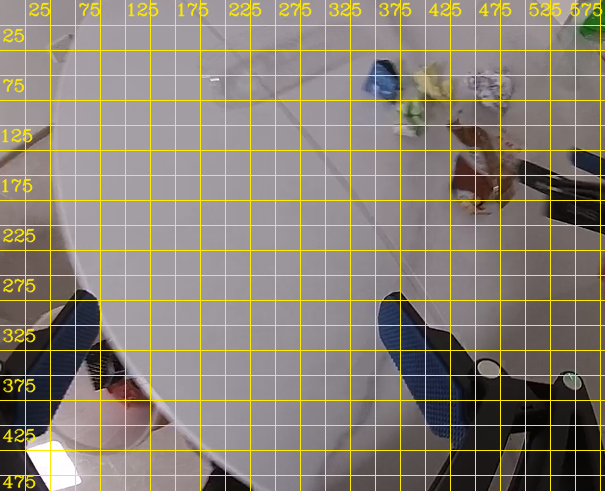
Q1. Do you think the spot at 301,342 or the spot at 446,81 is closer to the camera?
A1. the spot at 301,342

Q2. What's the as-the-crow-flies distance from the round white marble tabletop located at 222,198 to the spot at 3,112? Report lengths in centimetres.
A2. roughly 119.4 centimetres

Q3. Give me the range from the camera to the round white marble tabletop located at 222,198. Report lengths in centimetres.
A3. roughly 29.0 centimetres

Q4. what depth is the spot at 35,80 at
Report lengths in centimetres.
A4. roughly 82.8 centimetres

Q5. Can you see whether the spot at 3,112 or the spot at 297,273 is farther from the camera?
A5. the spot at 3,112

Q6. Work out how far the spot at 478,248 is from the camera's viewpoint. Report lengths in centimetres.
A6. roughly 30.7 centimetres

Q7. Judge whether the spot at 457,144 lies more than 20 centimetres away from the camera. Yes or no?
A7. yes

